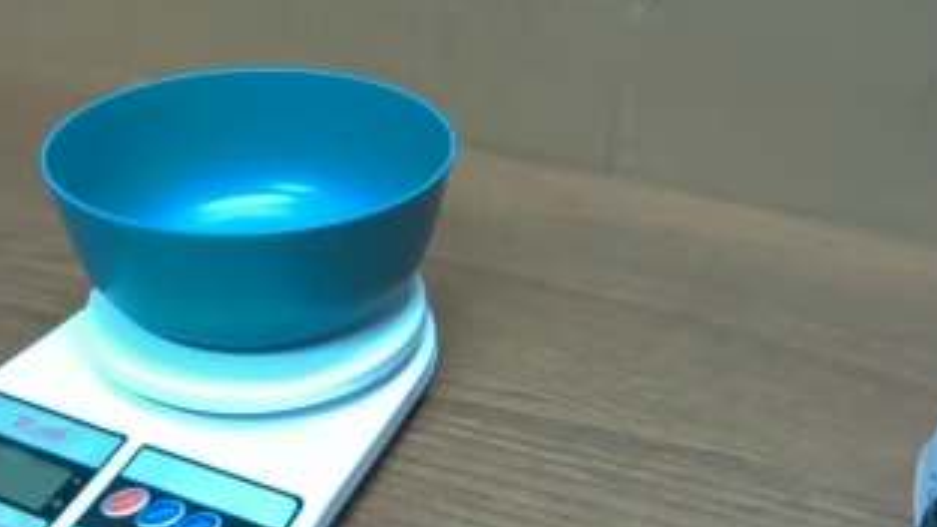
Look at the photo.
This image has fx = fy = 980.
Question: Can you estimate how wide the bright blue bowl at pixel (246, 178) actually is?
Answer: approximately 137 mm

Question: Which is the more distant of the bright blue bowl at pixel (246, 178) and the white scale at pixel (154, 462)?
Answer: the bright blue bowl

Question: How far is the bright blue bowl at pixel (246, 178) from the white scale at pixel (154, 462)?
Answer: approximately 170 mm

